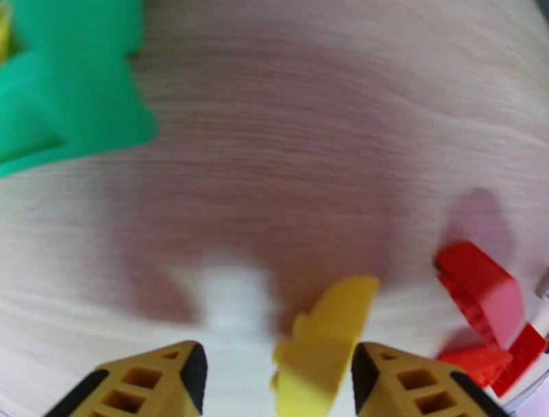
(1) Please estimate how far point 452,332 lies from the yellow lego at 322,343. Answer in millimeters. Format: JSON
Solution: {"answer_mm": 96}
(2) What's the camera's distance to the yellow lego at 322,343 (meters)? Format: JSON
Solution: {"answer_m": 0.081}
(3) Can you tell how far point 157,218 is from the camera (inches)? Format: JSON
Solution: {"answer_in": 3.3}
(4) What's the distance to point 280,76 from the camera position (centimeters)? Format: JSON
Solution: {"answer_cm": 7.1}
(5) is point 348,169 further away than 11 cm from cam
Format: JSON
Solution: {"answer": false}
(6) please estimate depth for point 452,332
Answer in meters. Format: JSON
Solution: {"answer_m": 0.124}
